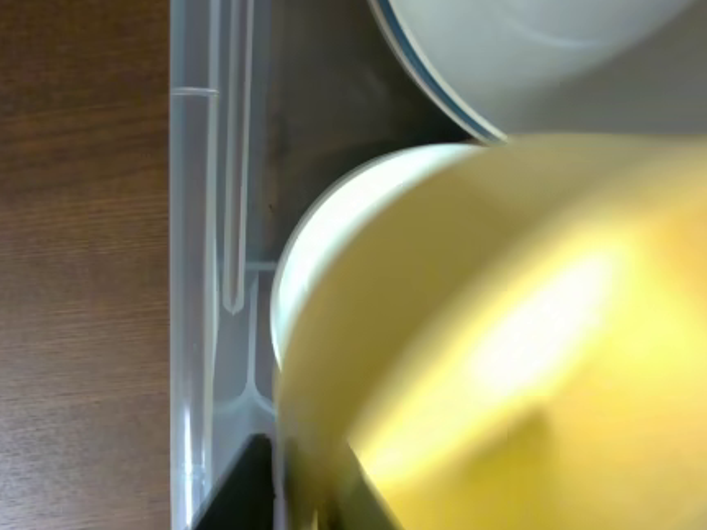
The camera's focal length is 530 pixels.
What's the depth to pixel column 185, row 162? Answer in inches. Answer in a sentence.
In this image, the depth of pixel column 185, row 162 is roughly 8.9 inches.
How far does pixel column 67, row 215 lie from the point of view of this shot? Answer in inches. Answer in a sentence.
Pixel column 67, row 215 is at a depth of 8.7 inches.
What's the distance from my viewpoint to pixel column 138, row 71? Answer in inches. Answer in a sentence.
Looking through the camera, pixel column 138, row 71 is about 8.5 inches away.
What distance separates pixel column 383, row 107 from the camera? Answer in inches. Answer in a sentence.
Pixel column 383, row 107 is at a depth of 9.3 inches.
Give the depth of pixel column 138, row 264 relative to the camera. Answer in inches. Answer in a sentence.
The distance between the lens and pixel column 138, row 264 is 9.1 inches.
Give me the range from the camera to pixel column 143, row 239. Answer in inches. Answer in a sentence.
The estimated depth of pixel column 143, row 239 from the camera is 9.1 inches.
